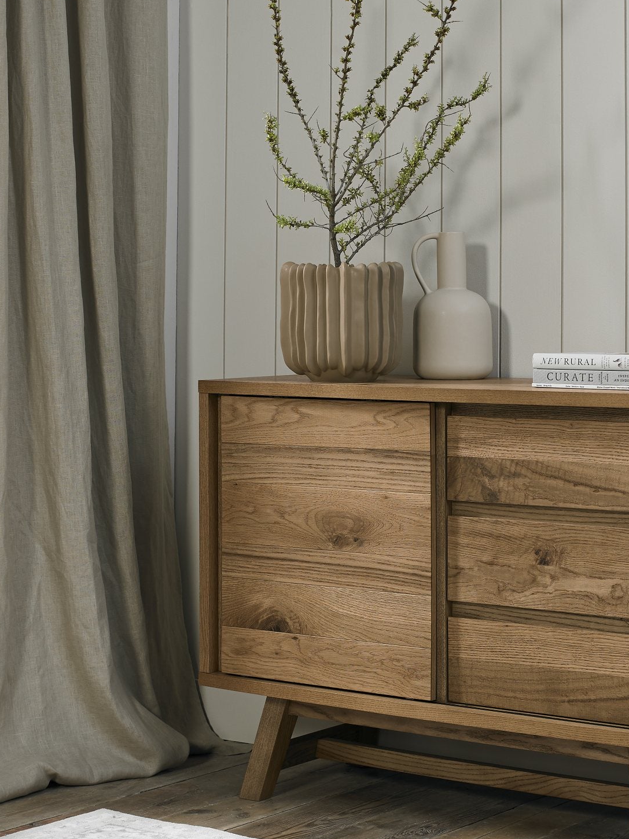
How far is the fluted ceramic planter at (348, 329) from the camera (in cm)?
250.6
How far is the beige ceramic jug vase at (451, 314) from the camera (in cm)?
256.8
